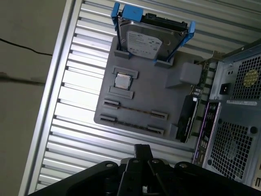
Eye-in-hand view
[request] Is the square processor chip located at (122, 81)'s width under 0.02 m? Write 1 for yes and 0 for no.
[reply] 0
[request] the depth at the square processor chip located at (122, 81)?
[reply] 0.36 m.
